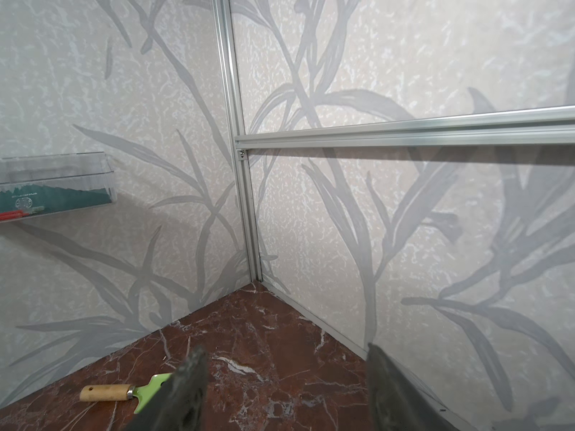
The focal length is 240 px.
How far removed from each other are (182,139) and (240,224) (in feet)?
0.872

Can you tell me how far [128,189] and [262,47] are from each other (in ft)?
1.355

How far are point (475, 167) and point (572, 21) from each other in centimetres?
13.3

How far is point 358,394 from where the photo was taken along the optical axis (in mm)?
400

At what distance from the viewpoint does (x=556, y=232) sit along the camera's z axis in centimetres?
25.6

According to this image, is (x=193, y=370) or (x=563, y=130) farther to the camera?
(x=563, y=130)

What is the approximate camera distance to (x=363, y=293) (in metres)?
0.473

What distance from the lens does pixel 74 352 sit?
51.8 cm

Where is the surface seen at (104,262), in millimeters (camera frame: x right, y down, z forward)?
(-402, 97, 528)

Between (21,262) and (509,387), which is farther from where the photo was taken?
(21,262)

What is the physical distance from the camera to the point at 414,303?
396 millimetres

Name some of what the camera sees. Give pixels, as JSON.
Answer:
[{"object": "green hand rake", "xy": [150, 388]}]

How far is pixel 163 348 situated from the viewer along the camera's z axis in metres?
0.522

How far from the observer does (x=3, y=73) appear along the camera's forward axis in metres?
0.396

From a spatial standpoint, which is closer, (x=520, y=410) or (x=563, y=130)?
(x=563, y=130)

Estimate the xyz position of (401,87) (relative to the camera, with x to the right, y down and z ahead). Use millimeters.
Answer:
(158, -165, 337)

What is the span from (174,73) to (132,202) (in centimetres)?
29.0

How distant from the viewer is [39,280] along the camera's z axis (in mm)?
466
